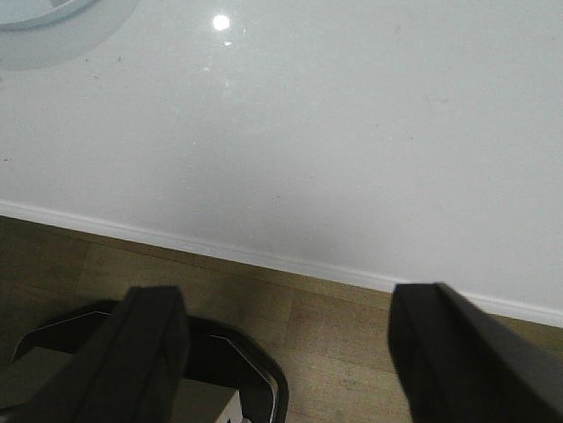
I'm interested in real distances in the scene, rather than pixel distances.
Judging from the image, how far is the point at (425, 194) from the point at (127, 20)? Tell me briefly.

246 millimetres

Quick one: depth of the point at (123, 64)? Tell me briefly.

Depth: 324 millimetres.

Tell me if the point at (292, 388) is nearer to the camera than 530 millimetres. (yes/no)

No

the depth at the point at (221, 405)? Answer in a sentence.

It's about 796 millimetres away.

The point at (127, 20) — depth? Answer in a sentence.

It's 331 millimetres away.

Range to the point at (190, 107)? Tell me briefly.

Depth: 318 millimetres.

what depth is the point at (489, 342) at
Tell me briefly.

84 millimetres or so.

